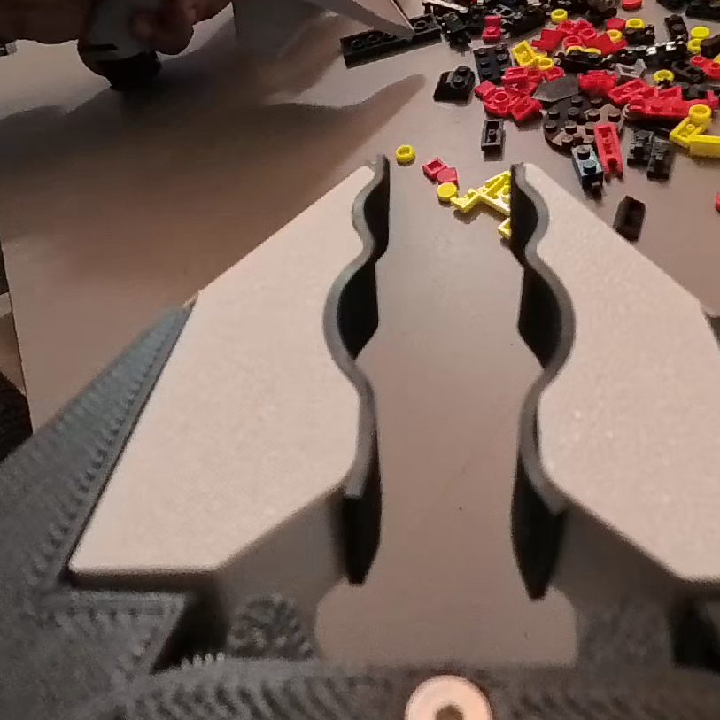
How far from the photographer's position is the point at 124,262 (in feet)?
0.969

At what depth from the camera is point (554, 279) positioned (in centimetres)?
9.7

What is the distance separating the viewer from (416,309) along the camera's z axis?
0.803 ft

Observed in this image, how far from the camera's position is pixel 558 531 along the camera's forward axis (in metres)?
0.074

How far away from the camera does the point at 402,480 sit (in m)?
0.215

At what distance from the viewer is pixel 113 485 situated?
0.078 m

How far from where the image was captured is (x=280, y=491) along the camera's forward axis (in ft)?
0.247
